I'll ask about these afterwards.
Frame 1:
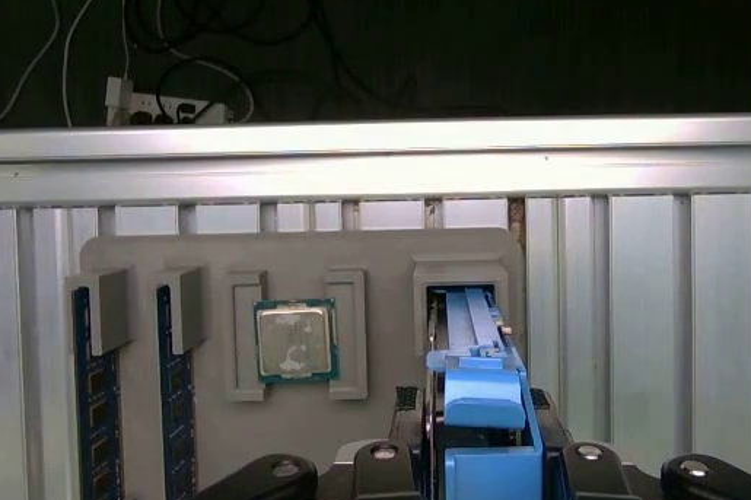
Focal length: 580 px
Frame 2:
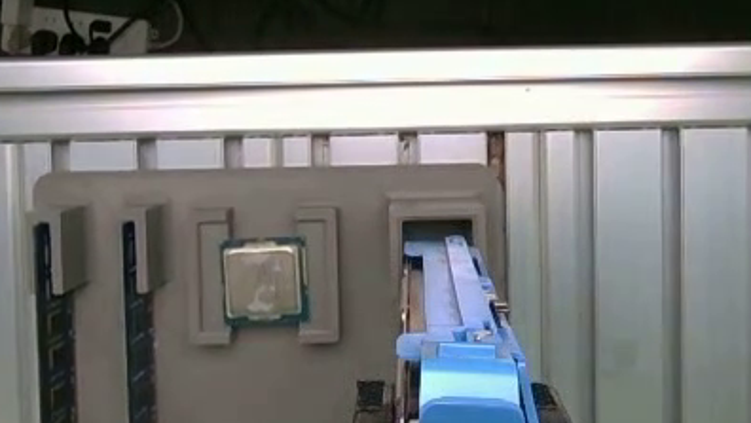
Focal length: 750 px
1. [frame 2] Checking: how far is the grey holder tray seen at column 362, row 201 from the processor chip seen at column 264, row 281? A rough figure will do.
0.05 m.
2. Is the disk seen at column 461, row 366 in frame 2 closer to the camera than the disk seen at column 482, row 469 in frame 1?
No.
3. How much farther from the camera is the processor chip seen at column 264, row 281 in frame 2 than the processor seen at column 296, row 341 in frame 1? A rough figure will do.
0.06 m.
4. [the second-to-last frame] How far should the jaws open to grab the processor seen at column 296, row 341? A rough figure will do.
0.04 m.
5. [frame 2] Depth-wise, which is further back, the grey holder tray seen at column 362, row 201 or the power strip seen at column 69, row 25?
The power strip.
